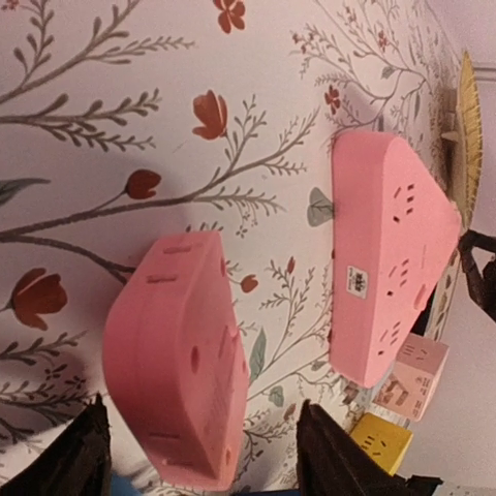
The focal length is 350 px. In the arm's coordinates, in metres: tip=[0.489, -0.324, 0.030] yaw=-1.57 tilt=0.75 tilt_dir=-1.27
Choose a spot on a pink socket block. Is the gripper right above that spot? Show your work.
Pink socket block: pixel (397, 224)
Where the gripper would land: (203, 421)
Gap right in the image ≈ 0.119 m
Gap up in the image ≈ 0.044 m
Image right, in the arm's axes = (cos(yaw), sin(yaw)) = (cos(-1.57), sin(-1.57)) = (0.001, -1.000)
Image up, in the arm's axes = (-sin(yaw), cos(yaw)) = (1.000, 0.001)
Move = gap right · image right + gap up · image up = 0.119 · (0.001, -1.000) + 0.044 · (1.000, 0.001) = (0.044, -0.119) m
Target = tip + move = (0.489, -0.324) + (0.044, -0.119) = (0.533, -0.443) m
Distance to move = √(0.044² + (-0.119)²) = 0.127 m
Lined up (within 0.02 m)? 0.127 ≥ 0.02, so no
